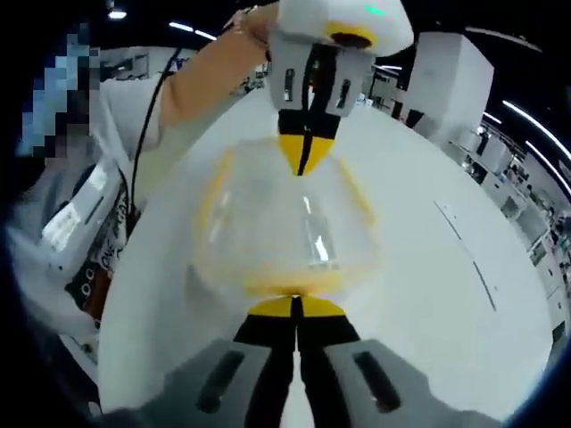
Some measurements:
How far does the spot at [322, 61] lie from the point of view of this shot, in mm? A rough figure will do. Digits only. 119
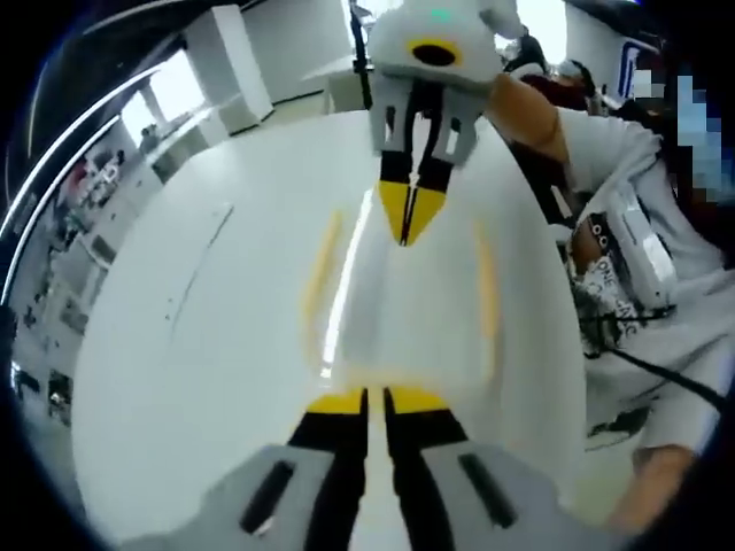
How far does the spot at [201, 401] lie from the point of view of this shot, in mm? A rough figure will do. Digits only. 214
